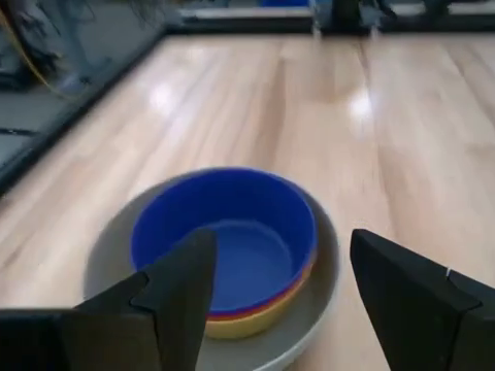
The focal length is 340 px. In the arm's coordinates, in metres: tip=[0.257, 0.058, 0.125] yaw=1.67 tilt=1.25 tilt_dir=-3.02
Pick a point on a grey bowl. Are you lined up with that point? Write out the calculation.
Grey bowl: pixel (320, 308)
Where the gripper would land if it went straight down: (289, 350)
Gap right in the picture ≈ 0.017 m
Gap up in the picture ≈ 0.021 m
Picture right, in the arm's axes = (cos(yaw), sin(yaw)) = (cos(1.67), sin(1.67)) = (-0.099, 0.995)
Picture up, in the arm's axes = (-sin(yaw), cos(yaw)) = (-0.995, -0.099)
Move = gap right · picture right + gap up · picture up = 0.017 · (-0.099, 0.995) + 0.021 · (-0.995, -0.099) = (-0.023, 0.015) m
Target = tip + move = (0.257, 0.058) + (-0.023, 0.015) = (0.234, 0.073) m
Distance to move = √((-0.023)² + 0.015²) = 0.027 m
Lined up (within 0.02 m)? 0.027 ≥ 0.02, so no
